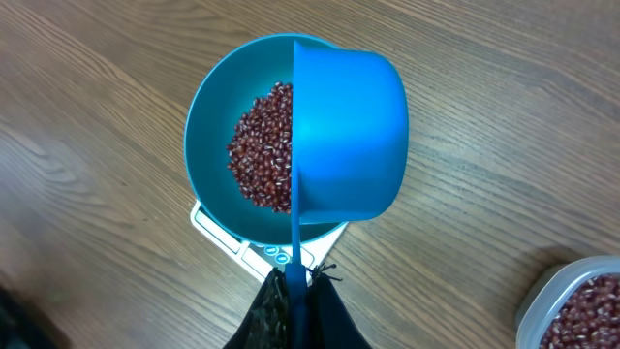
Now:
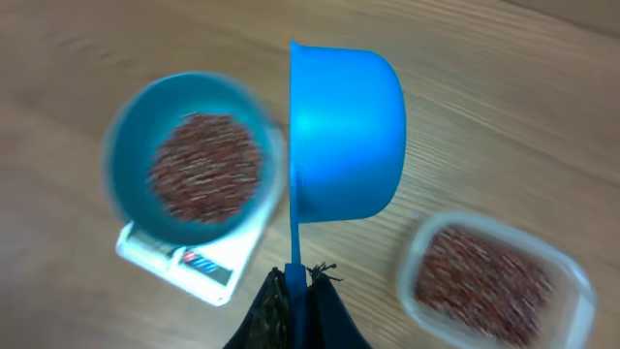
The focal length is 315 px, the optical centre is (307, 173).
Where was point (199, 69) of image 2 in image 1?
[287, 29]
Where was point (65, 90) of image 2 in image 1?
[149, 47]
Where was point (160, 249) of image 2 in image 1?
[228, 232]
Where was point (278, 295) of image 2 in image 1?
on the gripper
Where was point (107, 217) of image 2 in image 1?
[181, 186]
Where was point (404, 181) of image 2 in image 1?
[533, 194]
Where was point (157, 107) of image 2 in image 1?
[240, 74]
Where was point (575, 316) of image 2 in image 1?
out of view
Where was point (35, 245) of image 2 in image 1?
[117, 203]
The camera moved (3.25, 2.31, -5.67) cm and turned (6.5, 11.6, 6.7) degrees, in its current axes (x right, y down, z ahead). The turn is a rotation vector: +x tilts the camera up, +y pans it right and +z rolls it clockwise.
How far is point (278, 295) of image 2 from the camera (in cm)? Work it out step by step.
In image 1: it moves with the camera, so can't triangulate
Depth by eye ≈ 7.3 cm
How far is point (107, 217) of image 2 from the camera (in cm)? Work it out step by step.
In image 1: (181, 186)
Lens distortion: small
With the camera's turn undone = (181, 186) rotated by (-6.5, -11.6, -6.7) degrees = (102, 246)
Shift in y = 246 - 217 = 29 px
Pixels from centre = 246 - 173 = 73 px
Depth = (focal length * move down - pixels from centre * move ahead) / shift = (315 * 2.31 - 73 * (-5.67)) / 29 = (727.65 - (-413.91)) / 29 = 1141.56 / 29 = 39.4 cm
